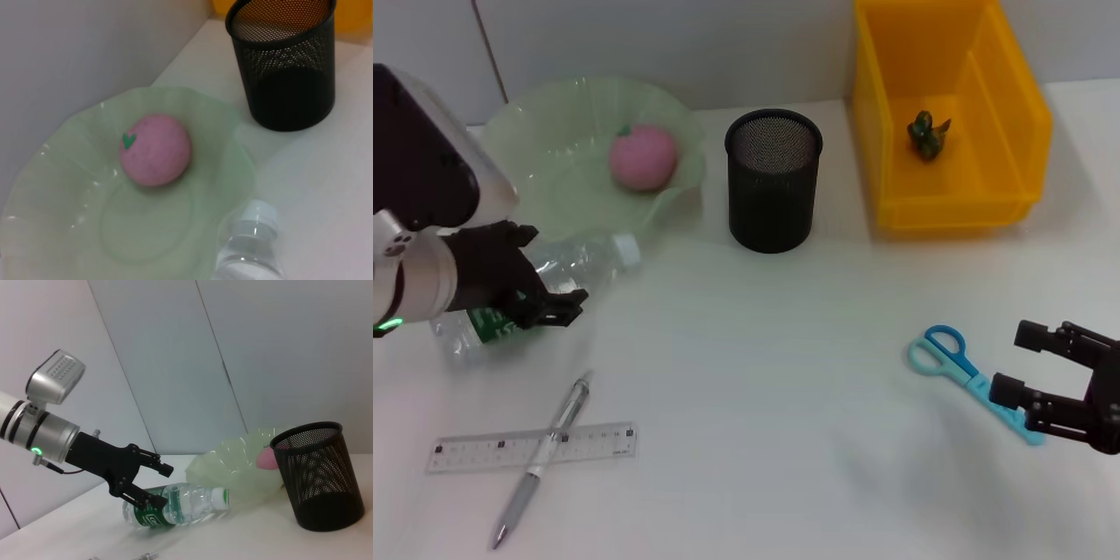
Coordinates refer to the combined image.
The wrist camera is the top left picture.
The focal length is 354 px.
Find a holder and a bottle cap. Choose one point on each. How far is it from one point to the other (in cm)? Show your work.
Holder: at (283, 64), depth ≈ 26.4 cm
Bottle cap: at (254, 216), depth ≈ 28.3 cm
Difference in the image plane ≈ 11.8 cm
Depth difference = 28.3 − 26.4 = 1.9 cm
Total distance = √(difference in the image plane² + depth difference²) = √(11.8² + 1.9²) = 12.0 cm
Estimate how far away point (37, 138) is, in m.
0.340
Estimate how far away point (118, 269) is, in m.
0.294
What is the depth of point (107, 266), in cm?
29.8
